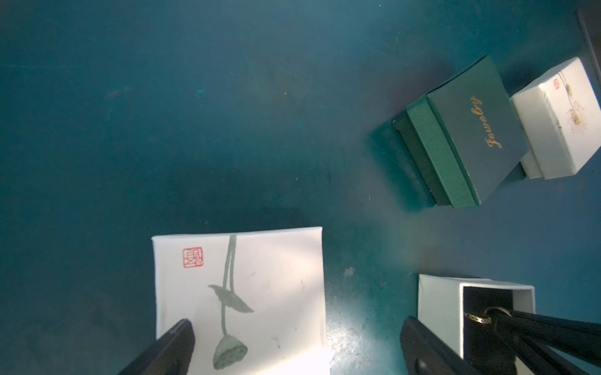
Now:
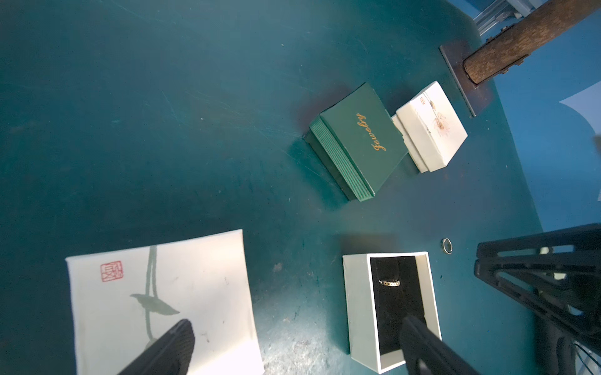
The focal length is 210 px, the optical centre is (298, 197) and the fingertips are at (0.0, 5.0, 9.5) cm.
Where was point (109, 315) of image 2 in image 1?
[188, 303]
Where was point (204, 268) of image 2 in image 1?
[281, 266]
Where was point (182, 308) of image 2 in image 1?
[257, 307]
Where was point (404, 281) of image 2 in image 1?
[495, 317]
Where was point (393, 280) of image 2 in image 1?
[481, 315]
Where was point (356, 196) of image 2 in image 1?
[451, 201]
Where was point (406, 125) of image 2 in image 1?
[523, 116]
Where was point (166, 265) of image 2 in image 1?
[245, 258]
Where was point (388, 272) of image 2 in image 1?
[476, 305]
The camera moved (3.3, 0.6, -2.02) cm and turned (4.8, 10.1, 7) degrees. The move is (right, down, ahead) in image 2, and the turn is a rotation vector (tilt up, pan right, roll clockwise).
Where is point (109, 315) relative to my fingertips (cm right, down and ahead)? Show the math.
Match in image 1: (188, 303)
Lens distortion: small
Without the rotation = (188, 303) rotated by (-4.8, -10.1, -7) degrees = (146, 358)
Shift in y = 358 − 315 = 43 px
Pixels from centre = 358 − 197 = 161 px
Depth = (focal length × move down − pixels from centre × move ahead) ÷ shift = (210 × 0.6 − 161 × (-2.02)) ÷ 43 = (126 − (-325.22)) ÷ 43 = 451.22 ÷ 43 = 10.5 cm
Right of the camera ≈ -9.5 cm
Down from the camera ≈ 5.5 cm
Offset = (right, down, depth) − fingertips = (-9.5, 5.5, 10.5) − (0.0, 5.0, 9.5) = (-9.5, 0.5, 1.0) cm
Is that point where the fingertips would close? no
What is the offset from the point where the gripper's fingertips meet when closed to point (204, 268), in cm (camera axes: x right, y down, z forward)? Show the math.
Match in image 1: (281, 266)
Lens distortion: small
Without the rotation = (281, 266) rotated by (-4.8, -10.1, -7) degrees = (252, 292)
Shift in x = 252 − 204 = 48 px
Pixels from centre = 252 − 298 = -46 px
Depth = (focal length × move right − pixels from centre × move ahead) ÷ shift = (210 × 3.3 − (-46) × (-2.02)) ÷ 48 = (693 − 92.92) ÷ 48 = 600.08 ÷ 48 = 12.5 cm
Right of the camera ≈ -5.6 cm
Down from the camera ≈ 3.9 cm
Offset = (right, down, depth) − fingertips = (-5.6, 3.9, 12.5) − (0.0, 5.0, 9.5) = (-5.6, -1.1, 3.0) cm
Is that point where the fingertips would close? no
